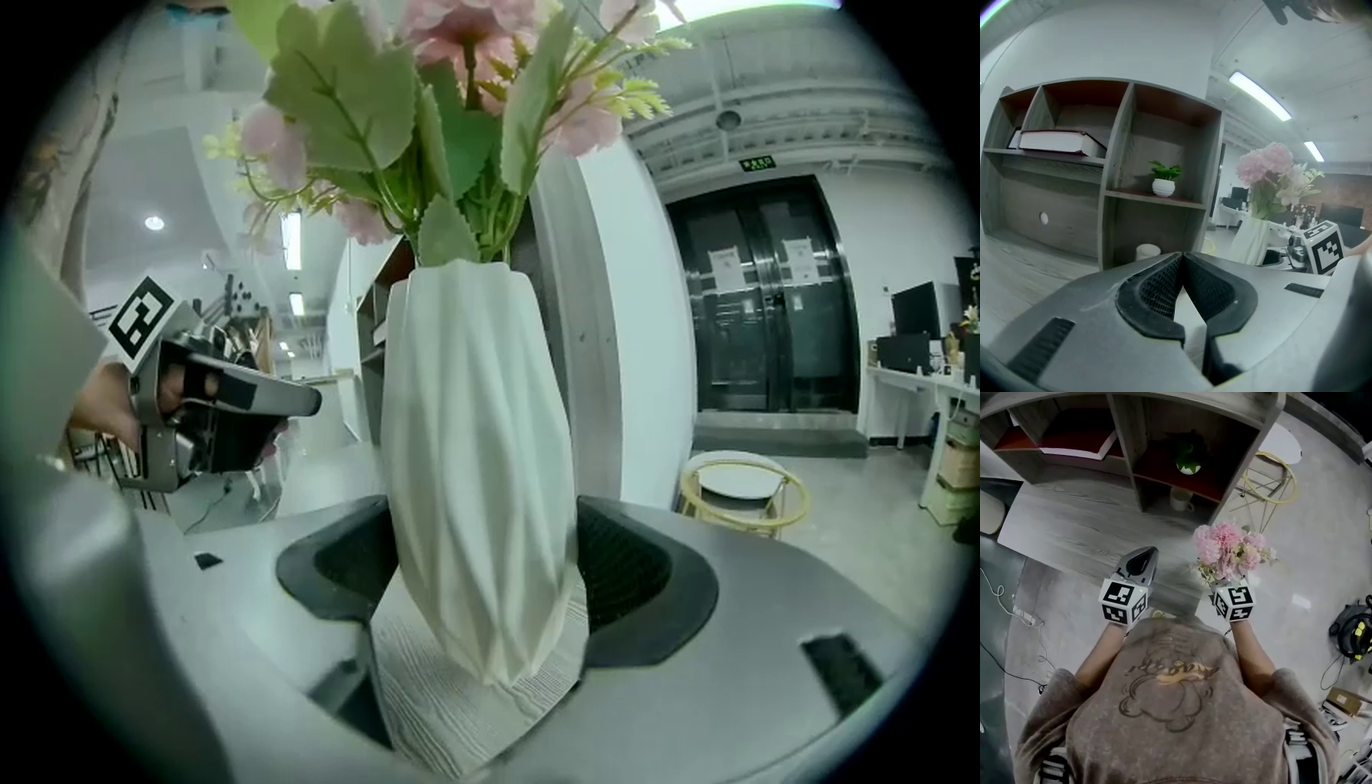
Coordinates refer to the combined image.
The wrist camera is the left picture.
Query: Distance of pixel (613, 380) from the lens? Give it in inches. Digits only.
Result: 9.6
Query: Which is further into the scene, pixel (400, 523) or pixel (555, 321)?
Result: pixel (555, 321)
Query: Which is closer to where the photo was taken from, pixel (330, 392) or pixel (412, 340)?
Result: pixel (412, 340)
Query: Please tell me the depth of the white ribbed vase at pixel (475, 460) as seen from the camera. Give it in inches. Digits only.
Result: 2.3
